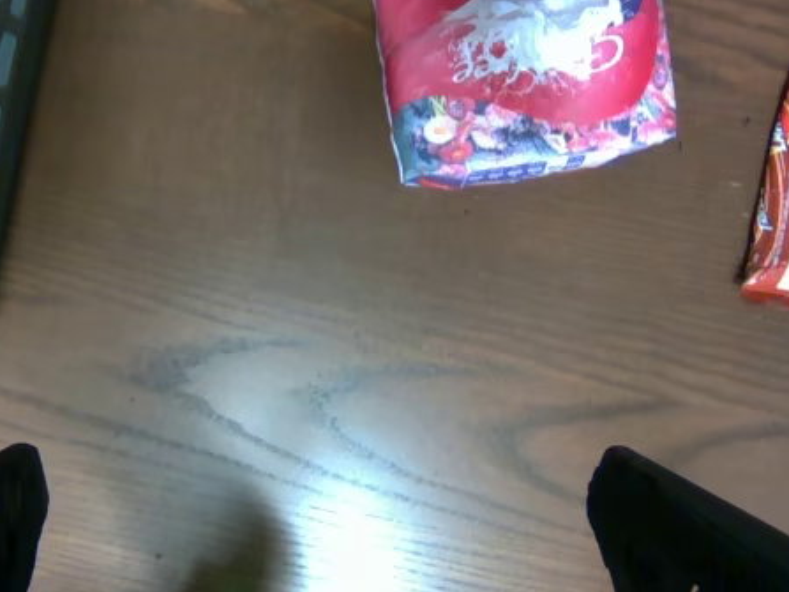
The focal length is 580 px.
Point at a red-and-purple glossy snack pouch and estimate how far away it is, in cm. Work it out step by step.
Position in the image: (526, 46)
Opposite edges: (386, 76), (667, 43)
Apparent size = √((667 − 386)² + (76 − 43)²) = 283 px
True size ≈ 13.3 cm
Depth = focal length × true size / apparent size = 580 × 13.3 / 283 = 27.3 cm
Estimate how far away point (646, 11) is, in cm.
26.2
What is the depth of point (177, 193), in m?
0.339
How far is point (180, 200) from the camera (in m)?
0.339
